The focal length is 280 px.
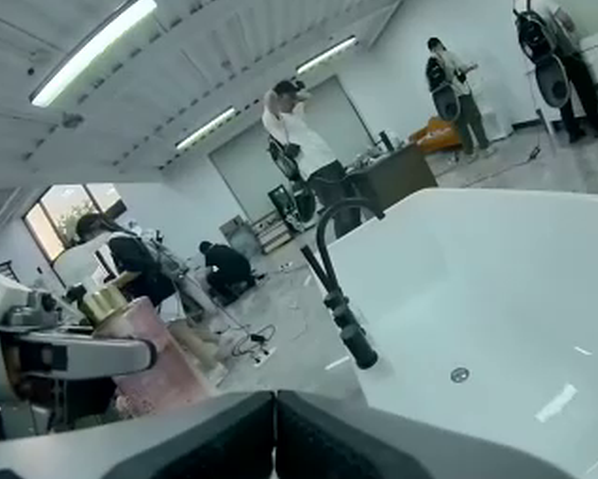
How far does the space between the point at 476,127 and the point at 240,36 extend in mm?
3229

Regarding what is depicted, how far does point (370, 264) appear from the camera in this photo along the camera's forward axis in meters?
1.40

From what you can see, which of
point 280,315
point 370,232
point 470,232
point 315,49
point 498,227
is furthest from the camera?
point 315,49

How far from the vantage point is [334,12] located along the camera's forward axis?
3.69 m

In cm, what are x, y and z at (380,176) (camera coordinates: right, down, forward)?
(58.1, -45.5, 200.1)

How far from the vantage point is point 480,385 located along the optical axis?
791mm

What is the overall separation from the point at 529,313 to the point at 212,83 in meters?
4.60

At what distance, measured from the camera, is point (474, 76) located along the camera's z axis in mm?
3326

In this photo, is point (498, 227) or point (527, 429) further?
point (498, 227)

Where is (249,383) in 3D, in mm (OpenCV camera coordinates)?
(-313, 936, 1700)

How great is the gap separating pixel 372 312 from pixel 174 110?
4.22 meters

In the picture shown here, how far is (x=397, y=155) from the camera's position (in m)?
2.00

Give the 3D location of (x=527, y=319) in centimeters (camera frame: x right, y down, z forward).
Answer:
(81.1, 27.1, 84.4)

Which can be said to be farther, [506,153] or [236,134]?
[236,134]

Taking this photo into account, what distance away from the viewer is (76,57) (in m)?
1.52

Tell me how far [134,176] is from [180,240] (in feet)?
4.43

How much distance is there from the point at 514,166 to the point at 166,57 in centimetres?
368.1

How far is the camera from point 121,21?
152.4 centimetres

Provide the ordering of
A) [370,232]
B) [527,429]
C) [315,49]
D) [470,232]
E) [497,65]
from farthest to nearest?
[315,49] > [497,65] > [370,232] > [470,232] > [527,429]

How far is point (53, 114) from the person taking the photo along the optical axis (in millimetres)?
2258

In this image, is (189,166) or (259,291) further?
(189,166)

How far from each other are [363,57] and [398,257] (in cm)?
481.8

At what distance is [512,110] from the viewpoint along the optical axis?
10.081 feet
